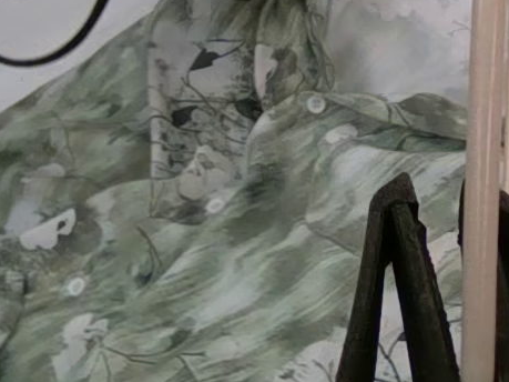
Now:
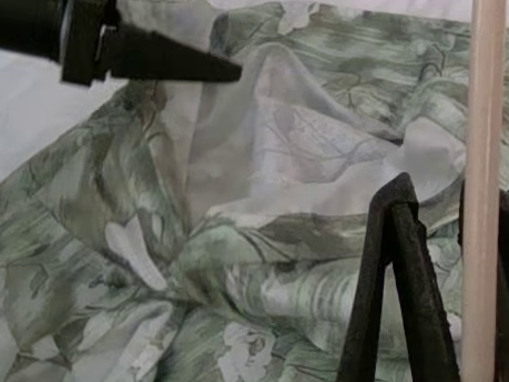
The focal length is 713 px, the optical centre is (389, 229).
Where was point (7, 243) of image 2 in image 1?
out of view
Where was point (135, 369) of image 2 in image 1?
out of view
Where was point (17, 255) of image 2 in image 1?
out of view
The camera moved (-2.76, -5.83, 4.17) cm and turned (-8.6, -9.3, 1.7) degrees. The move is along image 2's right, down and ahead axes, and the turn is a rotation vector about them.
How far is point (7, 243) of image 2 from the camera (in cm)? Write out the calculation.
Same point in image 1: out of view, so can't triangulate
Estimated depth ≈ 53.2 cm
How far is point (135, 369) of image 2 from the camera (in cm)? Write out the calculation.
Same point in image 1: out of view, so can't triangulate
Estimated depth ≈ 41.5 cm
